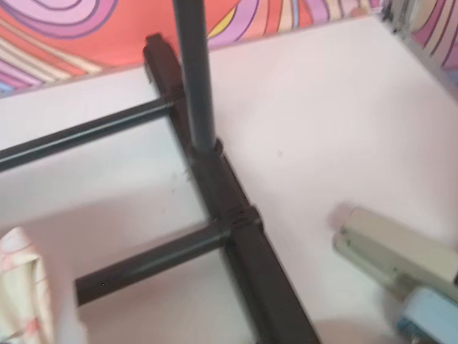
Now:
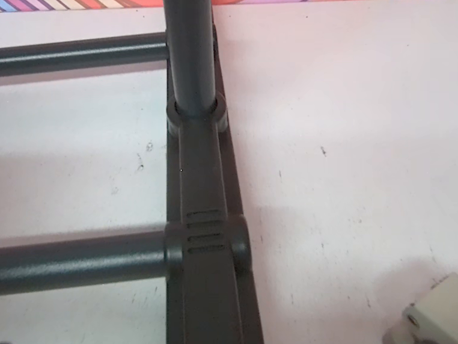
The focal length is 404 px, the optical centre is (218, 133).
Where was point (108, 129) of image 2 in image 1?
[142, 170]
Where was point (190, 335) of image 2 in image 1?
[249, 267]
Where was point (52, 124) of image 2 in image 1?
[102, 177]
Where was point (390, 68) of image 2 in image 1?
[307, 87]
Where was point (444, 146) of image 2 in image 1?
[346, 133]
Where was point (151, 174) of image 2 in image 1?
[183, 193]
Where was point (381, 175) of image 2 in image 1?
[316, 160]
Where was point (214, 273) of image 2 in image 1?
[250, 236]
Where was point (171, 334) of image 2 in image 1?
[236, 271]
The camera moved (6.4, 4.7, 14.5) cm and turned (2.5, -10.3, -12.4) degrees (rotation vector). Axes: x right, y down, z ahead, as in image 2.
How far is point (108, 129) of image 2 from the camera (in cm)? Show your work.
Match in image 1: (142, 170)
Lens distortion: small
Corrected for the turn = (142, 170) rotated by (-2.5, 10.3, 12.4) degrees = (207, 178)
Shift in x = 207 - 108 = 99 px
Pixels from centre = 207 - 218 = -11 px
Depth = (focal length * move right - pixels from centre * move ahead) / shift = (404 * 6.4 - (-11) * 14.5) / 99 = (2585.6 - (-159.5)) / 99 = 2745.1 / 99 = 27.7 cm
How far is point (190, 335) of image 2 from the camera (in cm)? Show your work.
Match in image 1: (249, 267)
Lens distortion: small, but non-square pixels can throw off triangulation
Depth: about 14.3 cm
